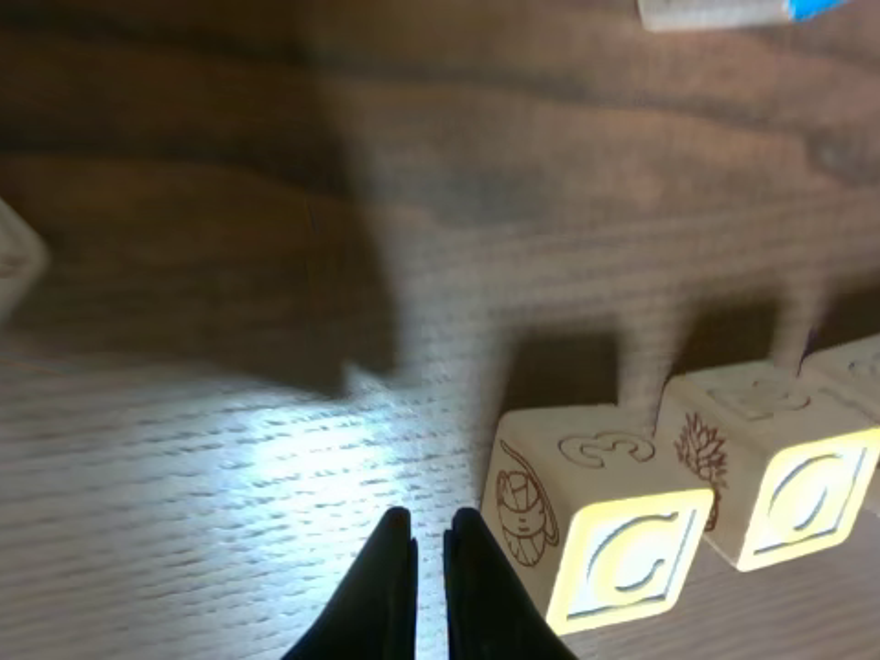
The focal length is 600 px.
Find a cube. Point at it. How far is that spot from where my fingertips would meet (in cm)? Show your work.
Where the fingertips would meet: pixel (420, 541), depth ≈ 9.5 cm
Cube: pixel (594, 506), depth ≈ 9.7 cm
Forward = object depth - fingertip depth = 9.7 - 9.5 = 0.2 cm
Right of the fingertips ≈ 2.9 cm
Down from the fingertips ≈ -0.5 cm
Total distance = sqrt(forward^2 + right^2 + down^2) = sqrt(0.2^2 + 2.9^2 + (-0.5)^2) = 2.9 cm
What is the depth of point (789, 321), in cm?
13.9
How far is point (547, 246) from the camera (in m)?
0.110
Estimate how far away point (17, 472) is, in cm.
9.6
